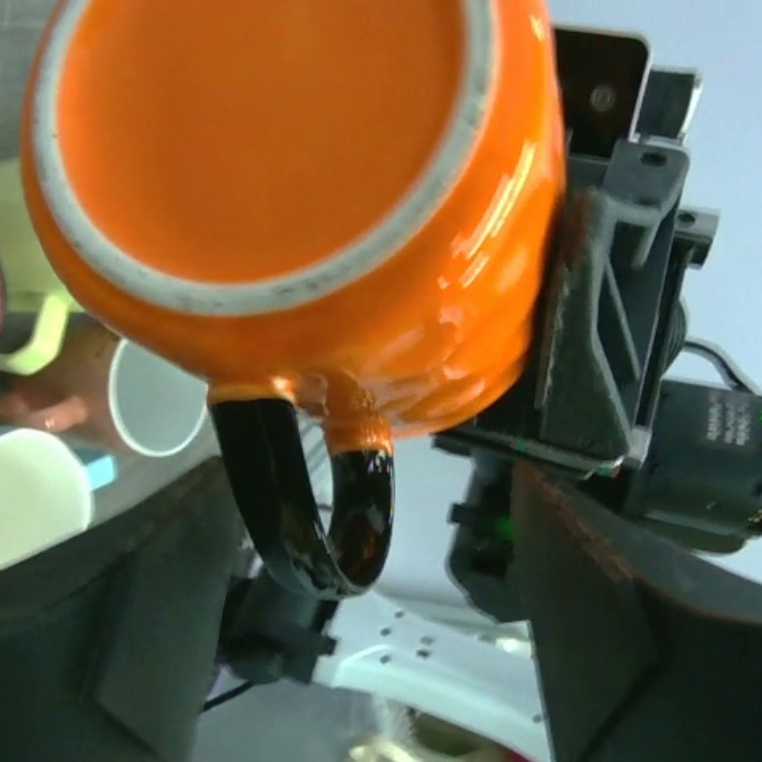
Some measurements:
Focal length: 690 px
How far would the fingers have to move in a straight line to touch the orange mug near <296, 154>?
=> 75 millimeters
